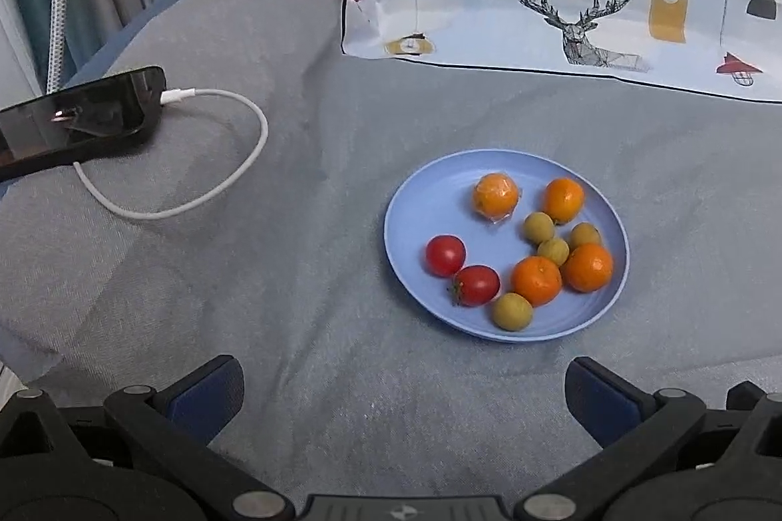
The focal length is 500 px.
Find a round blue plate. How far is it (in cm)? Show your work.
Pixel: (430, 203)
Endpoints: (385, 215), (626, 276)
Apparent span = √((626 − 385)² + (276 − 215)²) = 249 px
Physical span ≈ 19.6 cm
Depth = focal length × physical span ÷ apparent span = 500 × 19.6 ÷ 249 = 39.4 cm
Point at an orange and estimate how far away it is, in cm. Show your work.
Pixel: (534, 278)
Endpoints: (517, 264), (557, 294)
Apparent span = √((557 − 517)² + (294 − 264)²) = 50 px
Physical span ≈ 3.7 cm
Depth = focal length × physical span ÷ apparent span = 500 × 3.7 ÷ 50 = 37.0 cm
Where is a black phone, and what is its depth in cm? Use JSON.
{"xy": [109, 116], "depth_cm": 25.4}
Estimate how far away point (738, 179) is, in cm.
45.2
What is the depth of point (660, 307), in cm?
35.9
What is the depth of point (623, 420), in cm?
10.3
